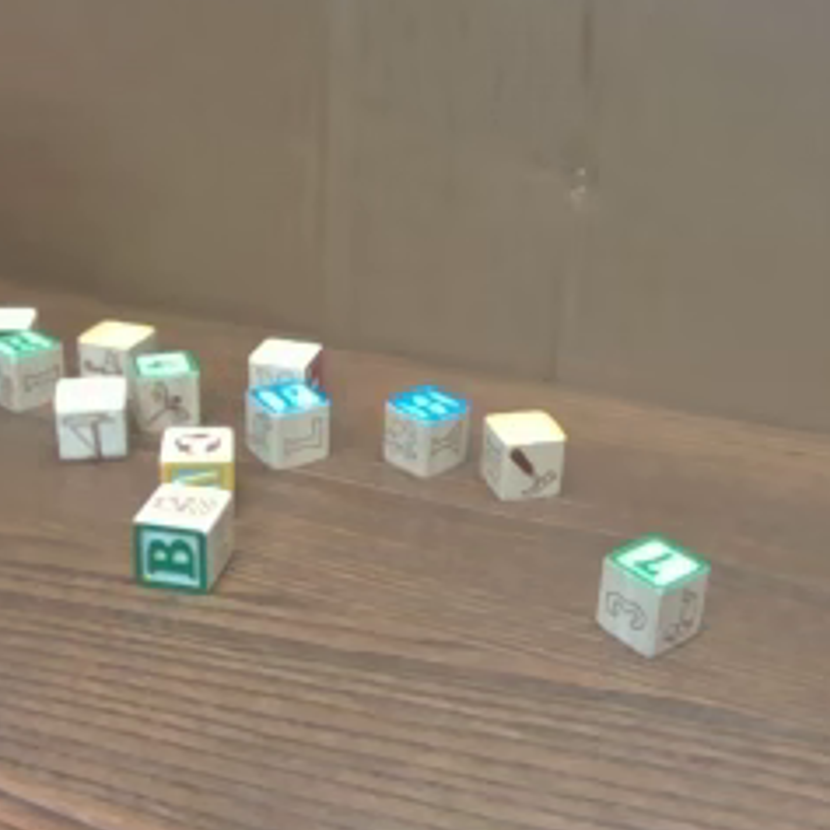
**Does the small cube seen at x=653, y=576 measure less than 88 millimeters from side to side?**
yes

